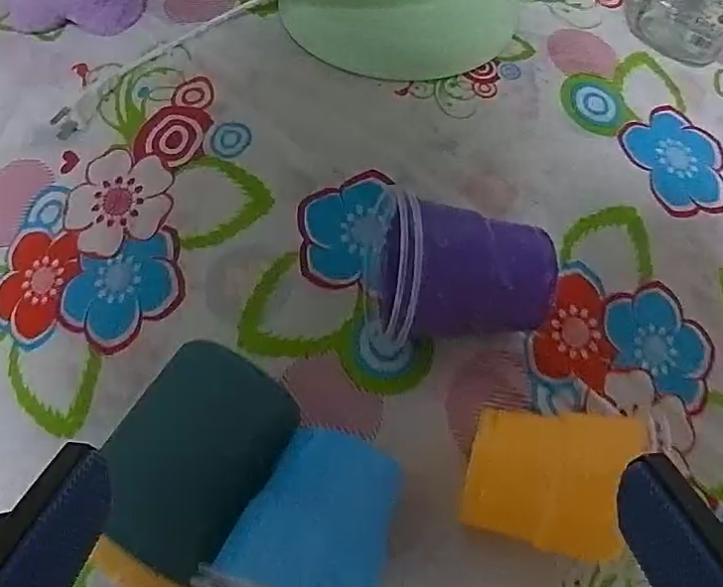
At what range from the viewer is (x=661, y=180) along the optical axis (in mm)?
361

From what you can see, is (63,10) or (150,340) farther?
(63,10)

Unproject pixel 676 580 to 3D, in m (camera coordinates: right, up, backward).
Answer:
(0.052, -0.048, -0.083)

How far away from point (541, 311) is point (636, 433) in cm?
7.6

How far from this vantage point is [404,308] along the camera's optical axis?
26.1 cm

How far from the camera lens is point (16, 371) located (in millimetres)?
297

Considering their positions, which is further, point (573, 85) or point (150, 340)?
point (573, 85)

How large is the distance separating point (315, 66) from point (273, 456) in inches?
10.42

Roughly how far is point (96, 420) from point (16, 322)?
80 millimetres

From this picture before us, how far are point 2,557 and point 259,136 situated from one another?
323mm

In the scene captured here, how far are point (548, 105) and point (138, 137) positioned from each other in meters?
0.272

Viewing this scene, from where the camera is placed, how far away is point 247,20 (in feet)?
1.349

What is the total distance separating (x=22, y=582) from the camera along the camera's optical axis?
7.4 cm

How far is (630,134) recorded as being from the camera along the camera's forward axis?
37.7cm

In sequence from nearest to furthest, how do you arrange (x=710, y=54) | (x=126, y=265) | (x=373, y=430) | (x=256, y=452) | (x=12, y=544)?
(x=12, y=544) < (x=256, y=452) < (x=373, y=430) < (x=126, y=265) < (x=710, y=54)

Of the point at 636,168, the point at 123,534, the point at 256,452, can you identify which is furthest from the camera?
the point at 636,168

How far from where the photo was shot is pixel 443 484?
282mm

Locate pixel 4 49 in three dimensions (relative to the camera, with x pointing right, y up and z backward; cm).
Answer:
(-28.7, 19.4, -40.0)

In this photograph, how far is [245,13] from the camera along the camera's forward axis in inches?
16.31

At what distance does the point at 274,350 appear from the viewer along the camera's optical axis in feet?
1.011

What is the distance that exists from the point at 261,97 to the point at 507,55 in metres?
0.176

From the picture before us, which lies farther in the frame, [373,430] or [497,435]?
[373,430]

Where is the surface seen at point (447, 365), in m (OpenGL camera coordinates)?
(0.044, -0.037, -0.308)
